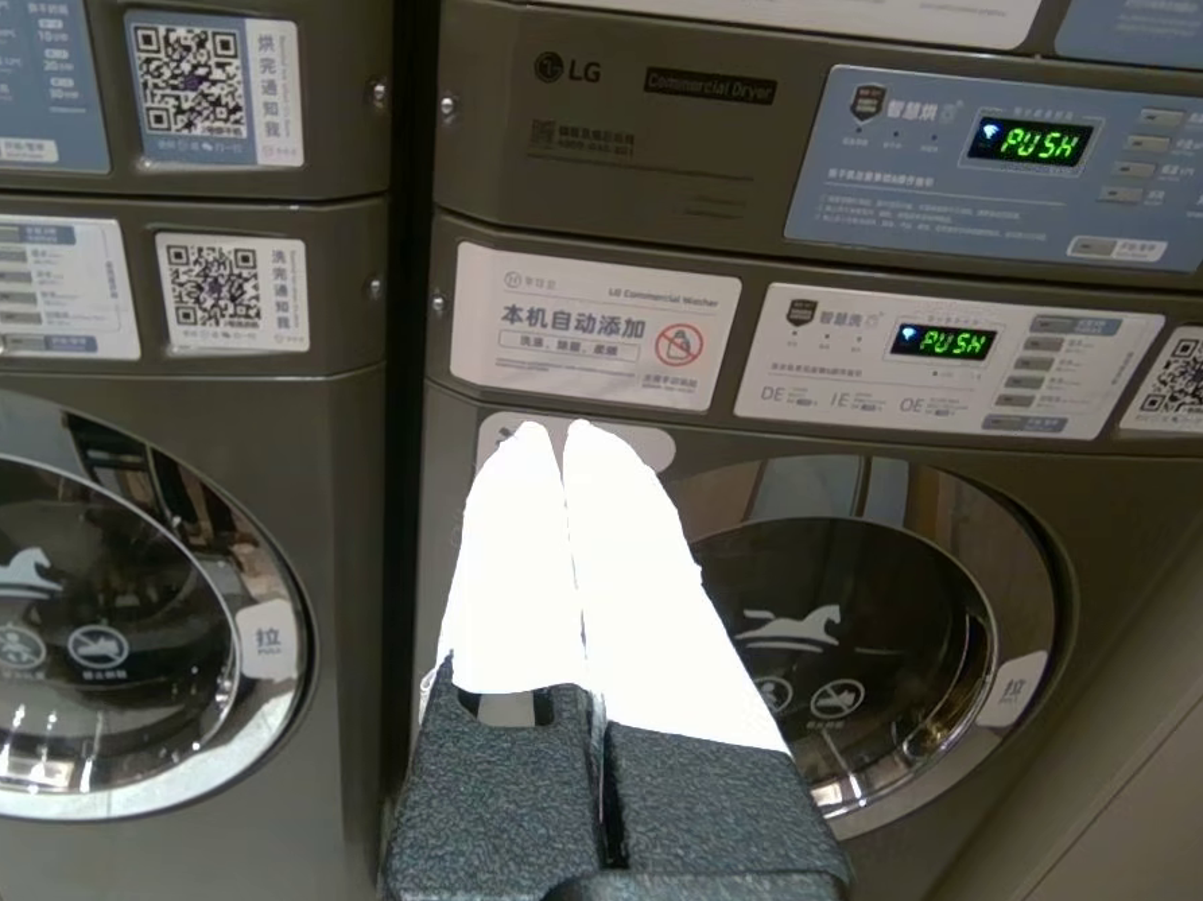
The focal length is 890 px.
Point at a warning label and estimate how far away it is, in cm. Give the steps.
Pixel: (575, 327)
Edge pixels: (454, 311), (723, 347)
Size in the image = √((723 − 454)² + (347 − 311)²) = 271 px
Physical size ≈ 18.8 cm
Distance from the camera = focal length × physical size ÷ size in the image = 890 × 18.8 ÷ 271 = 61.7 cm
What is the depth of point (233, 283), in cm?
61.0
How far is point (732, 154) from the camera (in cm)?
53.4
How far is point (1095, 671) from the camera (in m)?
0.86
